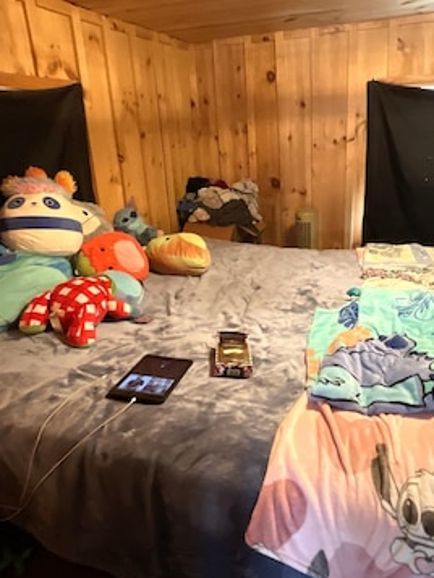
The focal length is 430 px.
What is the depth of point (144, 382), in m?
1.264
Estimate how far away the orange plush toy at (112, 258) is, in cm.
194.0
